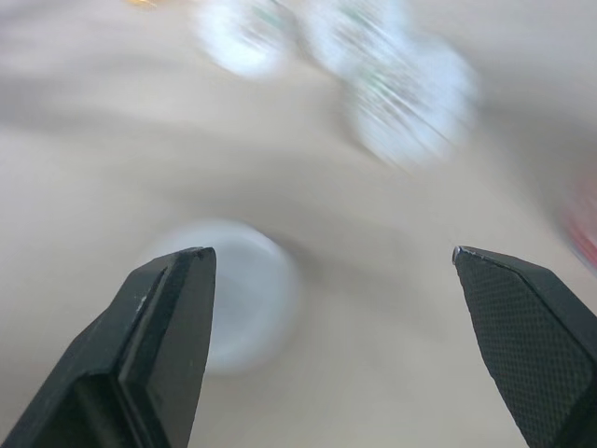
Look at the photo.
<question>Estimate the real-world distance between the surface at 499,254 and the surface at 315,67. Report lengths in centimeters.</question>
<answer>Approximately 24.1 centimetres.</answer>
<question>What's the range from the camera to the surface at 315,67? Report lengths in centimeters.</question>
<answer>Approximately 28.6 centimetres.</answer>
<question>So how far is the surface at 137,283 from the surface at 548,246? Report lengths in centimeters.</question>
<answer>Approximately 18.1 centimetres.</answer>
